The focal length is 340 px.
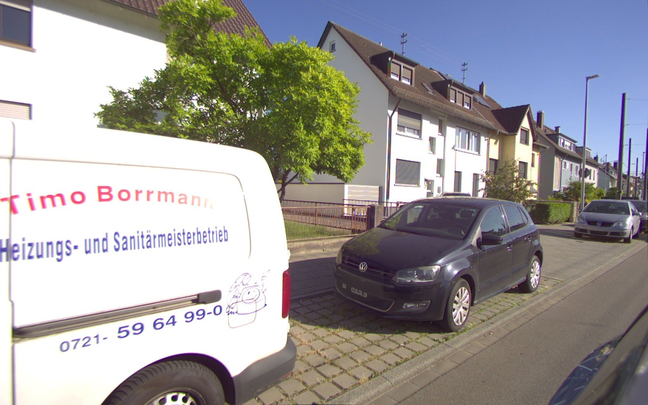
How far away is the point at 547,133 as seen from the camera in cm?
3783

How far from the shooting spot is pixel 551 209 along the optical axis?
56.6 feet

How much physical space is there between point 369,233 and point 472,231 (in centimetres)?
129

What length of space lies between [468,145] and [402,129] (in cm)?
745

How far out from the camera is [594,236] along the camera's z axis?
12.4 meters

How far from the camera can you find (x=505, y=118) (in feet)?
91.1

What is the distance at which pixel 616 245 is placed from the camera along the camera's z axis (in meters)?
10.3

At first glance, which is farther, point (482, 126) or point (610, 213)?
point (482, 126)

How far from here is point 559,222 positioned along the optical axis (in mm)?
18164

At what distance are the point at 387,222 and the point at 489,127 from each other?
2413cm

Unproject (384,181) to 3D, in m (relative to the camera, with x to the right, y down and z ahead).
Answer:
(3.46, -0.88, 17.88)

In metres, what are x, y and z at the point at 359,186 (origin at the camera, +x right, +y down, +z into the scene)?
(1.99, -0.61, 16.77)

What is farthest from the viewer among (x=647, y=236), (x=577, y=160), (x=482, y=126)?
(x=577, y=160)

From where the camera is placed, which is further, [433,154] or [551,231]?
[433,154]

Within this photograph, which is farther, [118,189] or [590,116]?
[590,116]

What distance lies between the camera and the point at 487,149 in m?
25.2

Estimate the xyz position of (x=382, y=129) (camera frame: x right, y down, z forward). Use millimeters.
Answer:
(3395, -3572, 17962)

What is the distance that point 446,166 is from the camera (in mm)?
21677

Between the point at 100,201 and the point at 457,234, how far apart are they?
3.77 metres

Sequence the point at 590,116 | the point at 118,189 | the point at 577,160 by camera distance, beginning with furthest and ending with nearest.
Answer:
the point at 577,160 → the point at 590,116 → the point at 118,189

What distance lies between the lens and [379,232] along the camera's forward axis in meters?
4.50

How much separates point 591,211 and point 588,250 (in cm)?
430

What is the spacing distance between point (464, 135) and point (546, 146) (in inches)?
705
